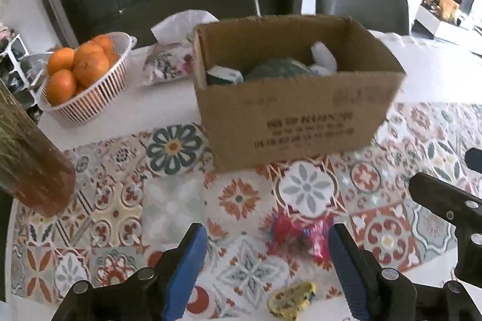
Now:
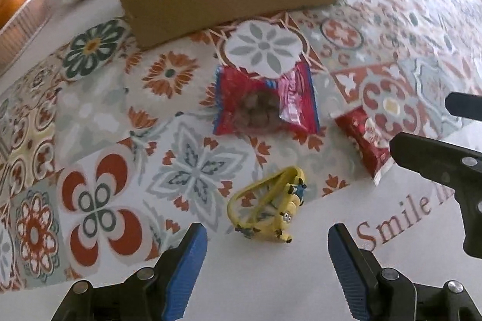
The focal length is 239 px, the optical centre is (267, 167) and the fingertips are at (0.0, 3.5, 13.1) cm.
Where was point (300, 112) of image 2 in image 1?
[321, 247]
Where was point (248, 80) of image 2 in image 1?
[292, 226]
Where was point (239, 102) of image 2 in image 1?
[284, 239]
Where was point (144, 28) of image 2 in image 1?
[223, 159]
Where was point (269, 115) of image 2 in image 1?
[302, 248]
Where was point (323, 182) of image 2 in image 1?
[327, 291]
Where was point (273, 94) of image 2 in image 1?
[306, 238]
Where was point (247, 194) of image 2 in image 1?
[280, 293]
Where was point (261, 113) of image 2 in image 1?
[297, 246]
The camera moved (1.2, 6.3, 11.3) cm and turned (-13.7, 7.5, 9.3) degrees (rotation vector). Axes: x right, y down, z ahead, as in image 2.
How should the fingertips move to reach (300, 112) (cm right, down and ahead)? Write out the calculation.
Match in image 1: (321, 247)
Lens distortion: too large to triangulate
Depth by eye ≈ 17.7 cm
Right of the camera = (x − centre x) × depth / focal length = (300 − 267) × 17.7 / 239 = 2.4 cm
Down from the camera = (y − centre y) × depth / focal length = (112 − 167) × 17.7 / 239 = -4.1 cm
Offset = (right, down, depth) − fingertips = (2.4, -4.1, 17.7) − (0.0, 3.5, 13.1) = (2.4, -7.6, 4.6) cm
Between the fingers? no
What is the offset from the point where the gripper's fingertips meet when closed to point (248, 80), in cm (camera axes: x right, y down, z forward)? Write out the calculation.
Match in image 1: (292, 226)
Lens distortion: too large to triangulate
Depth by eye ≈ 16.3 cm
Right of the camera ≈ -1.3 cm
Down from the camera ≈ -6.2 cm
Offset = (right, down, depth) − fingertips = (-1.3, -6.2, 16.3) − (0.0, 3.5, 13.1) = (-1.3, -9.7, 3.2) cm
Between the fingers? no
